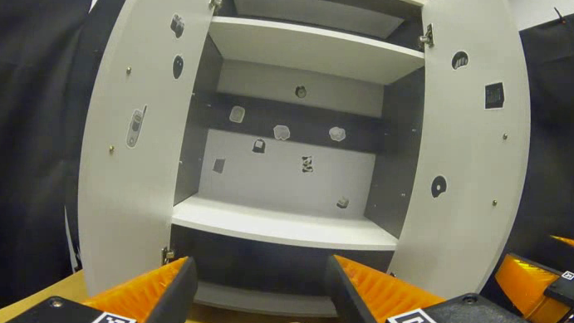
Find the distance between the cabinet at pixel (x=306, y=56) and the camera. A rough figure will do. 0.60 m
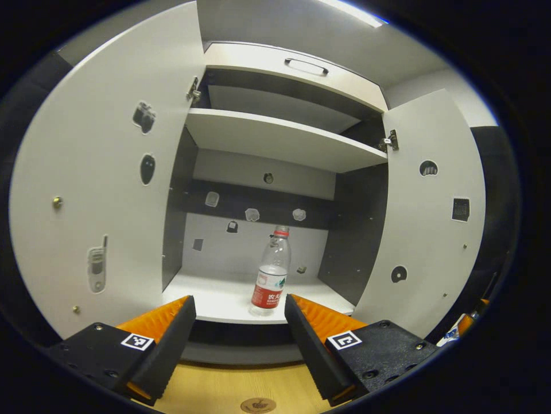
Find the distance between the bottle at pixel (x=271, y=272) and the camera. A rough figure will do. 0.33 m
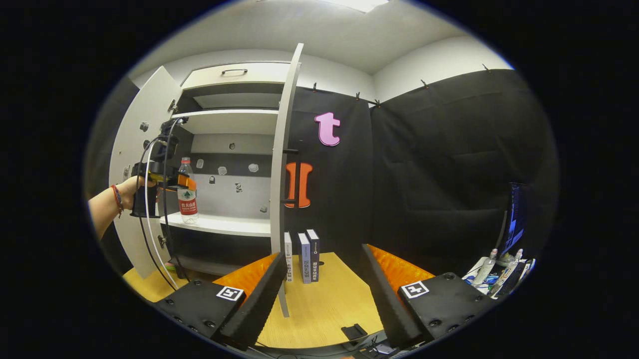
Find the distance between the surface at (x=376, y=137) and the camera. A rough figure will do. 1.22 m
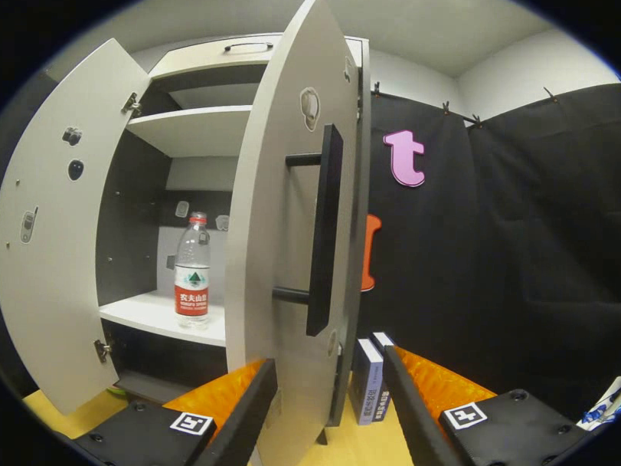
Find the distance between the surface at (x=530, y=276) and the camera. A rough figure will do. 0.68 m
